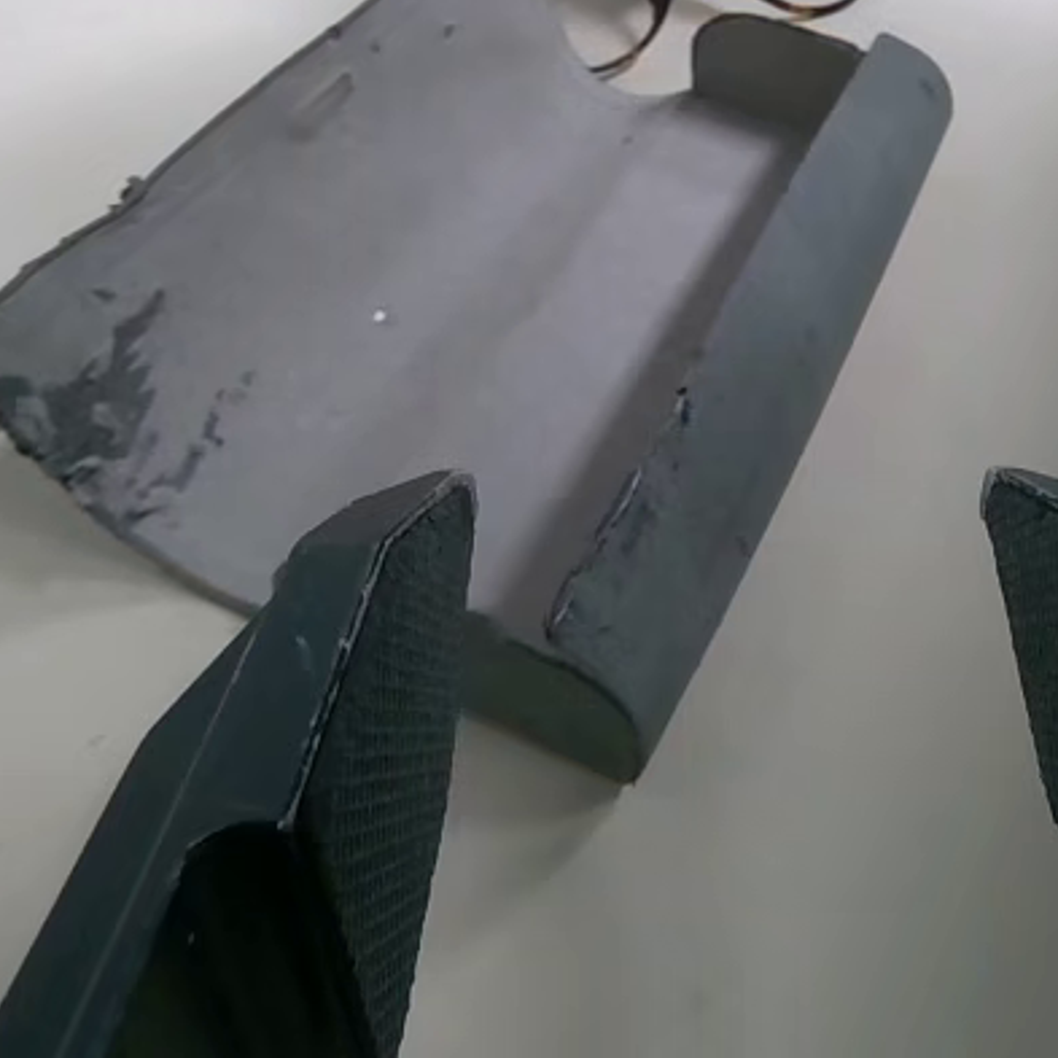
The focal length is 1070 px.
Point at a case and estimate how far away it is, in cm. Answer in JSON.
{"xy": [499, 278], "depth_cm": 21.2}
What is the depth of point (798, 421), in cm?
16.4
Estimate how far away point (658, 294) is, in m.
0.21
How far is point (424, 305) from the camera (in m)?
0.21
